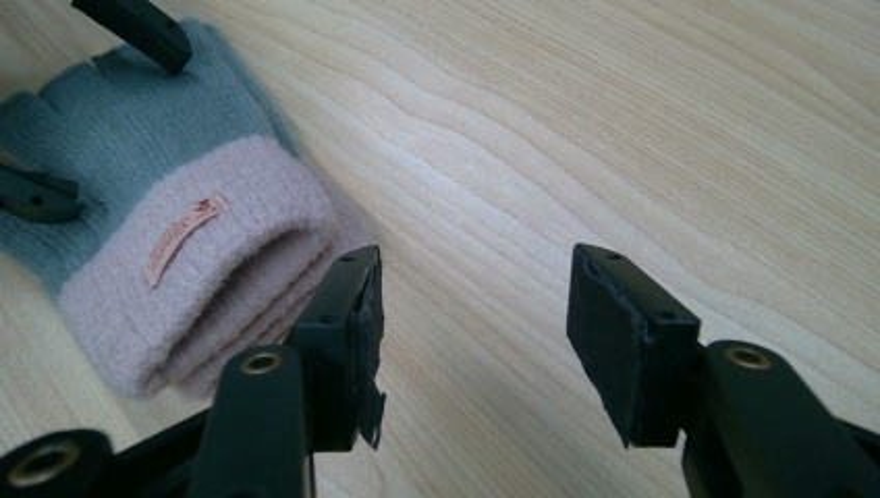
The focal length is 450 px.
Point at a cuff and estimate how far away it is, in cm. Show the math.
Location: (198, 281)
Endpoints: (92, 362), (300, 162)
Span in pixels = √((300 − 92)² + (362 − 162)²) = 289 px
Actual span ≈ 8.1 cm
Depth = focal length × actual span ÷ span in pixels = 450 × 8.1 ÷ 289 = 12.6 cm
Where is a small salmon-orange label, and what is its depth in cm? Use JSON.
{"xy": [173, 241], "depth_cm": 12.9}
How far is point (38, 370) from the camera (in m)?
0.156
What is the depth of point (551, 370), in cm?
14.7
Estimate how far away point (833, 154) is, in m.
0.173
